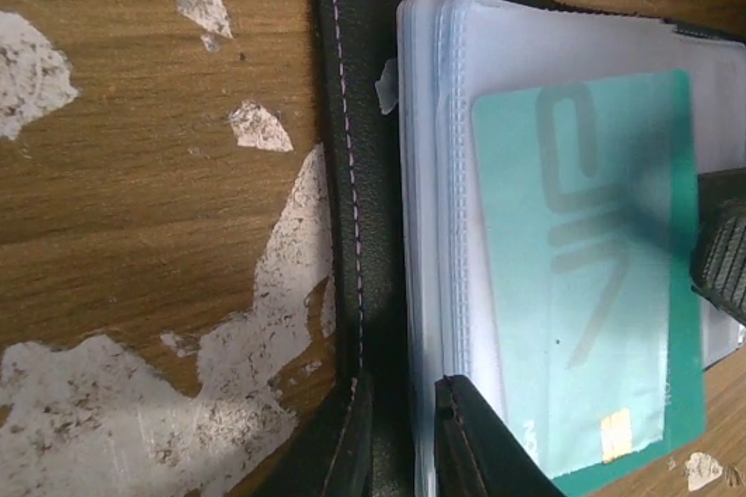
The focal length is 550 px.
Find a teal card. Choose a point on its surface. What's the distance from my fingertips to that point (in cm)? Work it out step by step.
Where the fingertips would meet: at (404, 411), depth ≈ 9.5 cm
Teal card: at (587, 164), depth ≈ 10.8 cm
Forward = object depth - fingertip depth = 10.8 - 9.5 = 1.3 cm
Right of the fingertips ≈ 3.6 cm
Down from the fingertips ≈ -4.4 cm
Distance = √(forward² + right² + down²) = √(1.3² + 3.6² + (-4.4)²) = 5.8 cm
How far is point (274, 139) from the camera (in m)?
0.088
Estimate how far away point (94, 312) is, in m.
0.074
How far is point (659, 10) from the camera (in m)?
0.152
